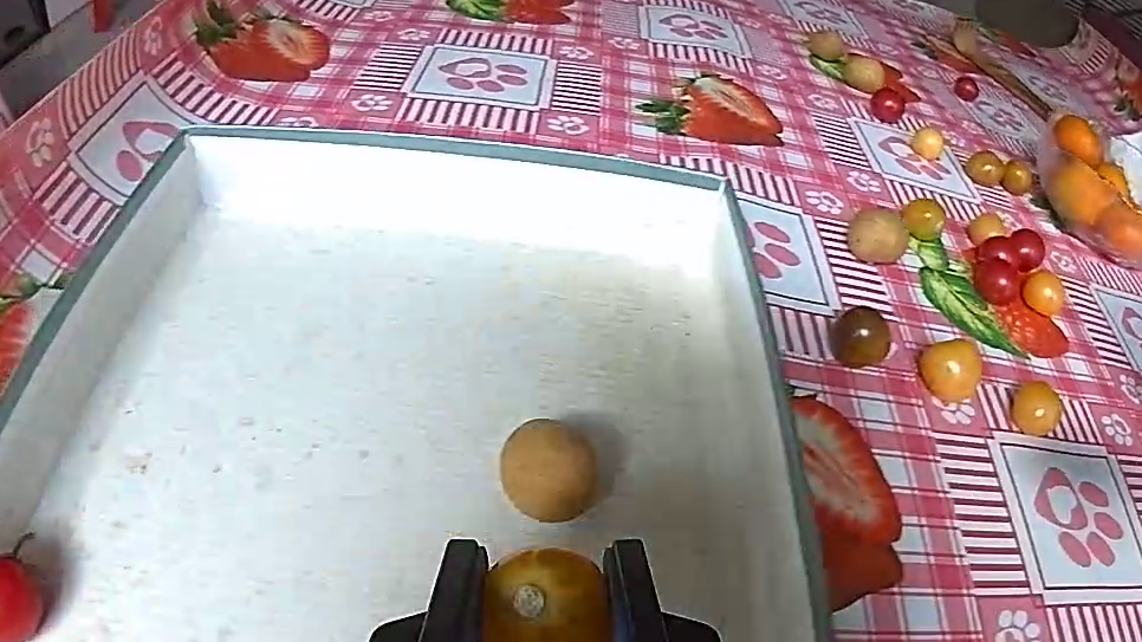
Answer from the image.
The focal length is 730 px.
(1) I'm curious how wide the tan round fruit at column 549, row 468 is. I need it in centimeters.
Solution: 2.4
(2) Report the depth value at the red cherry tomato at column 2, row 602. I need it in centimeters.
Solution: 13.4
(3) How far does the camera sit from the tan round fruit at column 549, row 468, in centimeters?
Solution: 17.5
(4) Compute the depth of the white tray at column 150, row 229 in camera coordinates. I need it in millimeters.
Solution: 226
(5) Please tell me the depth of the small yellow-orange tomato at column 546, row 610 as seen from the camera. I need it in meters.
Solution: 0.113
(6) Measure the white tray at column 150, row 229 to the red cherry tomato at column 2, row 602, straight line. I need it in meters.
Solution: 0.140
